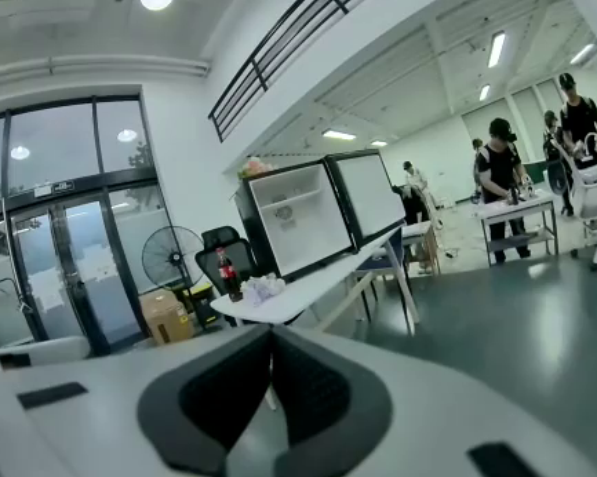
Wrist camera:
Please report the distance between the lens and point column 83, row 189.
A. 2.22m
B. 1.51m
A. 2.22m
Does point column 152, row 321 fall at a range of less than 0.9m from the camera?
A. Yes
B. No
B. No
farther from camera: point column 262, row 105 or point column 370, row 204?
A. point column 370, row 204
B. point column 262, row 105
B. point column 262, row 105
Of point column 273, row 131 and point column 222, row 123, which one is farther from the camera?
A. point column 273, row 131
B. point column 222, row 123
B. point column 222, row 123
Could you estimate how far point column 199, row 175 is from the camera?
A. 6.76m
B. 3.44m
B. 3.44m
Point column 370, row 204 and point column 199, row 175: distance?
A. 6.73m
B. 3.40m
B. 3.40m
